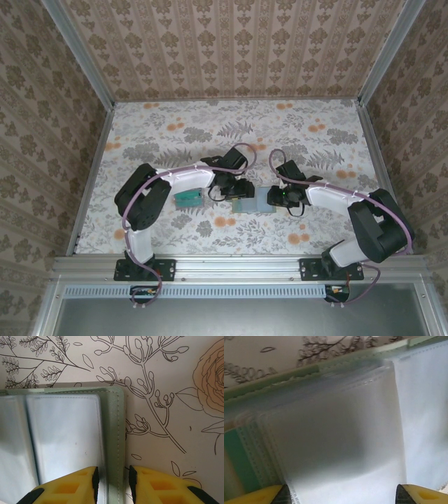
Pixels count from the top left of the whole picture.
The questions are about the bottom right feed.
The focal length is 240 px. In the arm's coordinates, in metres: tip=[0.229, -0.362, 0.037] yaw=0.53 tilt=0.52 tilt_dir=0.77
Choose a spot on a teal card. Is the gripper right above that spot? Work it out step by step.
Teal card: pixel (239, 458)
Where the gripper would land: (330, 480)
Error right in the image ≈ -0.034 m
Error up in the image ≈ 0.017 m
Image right, in the arm's axes = (cos(yaw), sin(yaw)) = (cos(0.53), sin(0.53)) = (0.863, 0.506)
Image up, in the arm's axes = (-sin(yaw), cos(yaw)) = (-0.506, 0.863)
Move = error right · image right + error up · image up = -0.034 · (0.863, 0.506) + 0.017 · (-0.506, 0.863) = (-0.038, -0.003) m
Target = tip + move = (0.229, -0.362) + (-0.038, -0.003) = (0.191, -0.365) m
Distance to move = √((-0.038)² + (-0.003)²) = 0.038 m
Lined up (within 0.02 m)? 0.038 ≥ 0.02, so no
